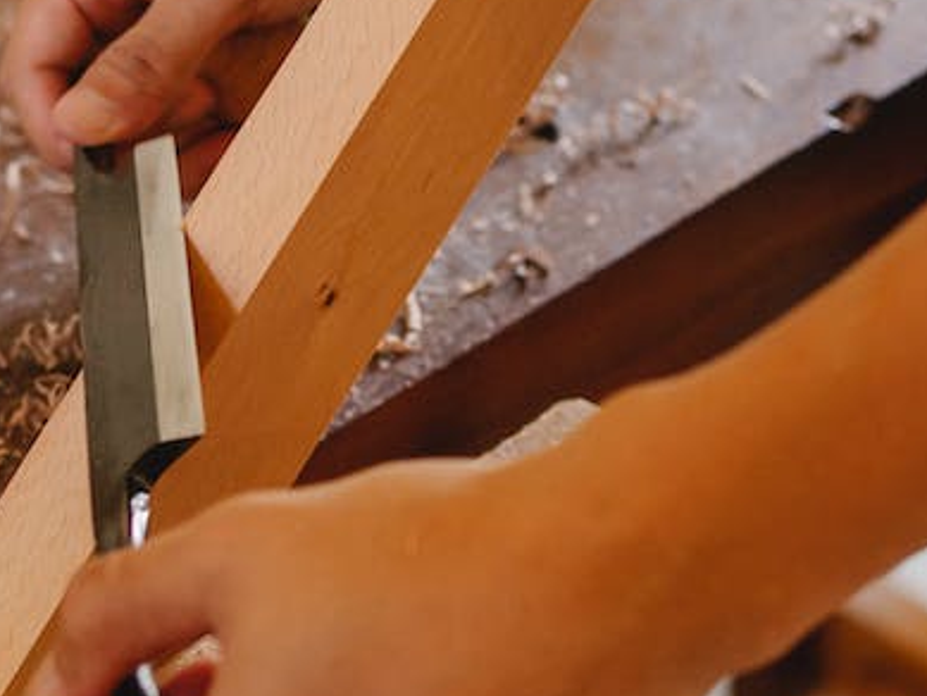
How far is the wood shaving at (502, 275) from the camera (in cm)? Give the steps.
Edges: (463, 283), (553, 273)
Physical size ≈ 3.6 cm
Size in the image = √((553 − 463)² + (283 − 273)²) = 91 px
Focal length ≈ 2040 px
Distance = focal length × physical size ÷ size in the image = 2040 × 3.6 ÷ 91 = 80.7 cm
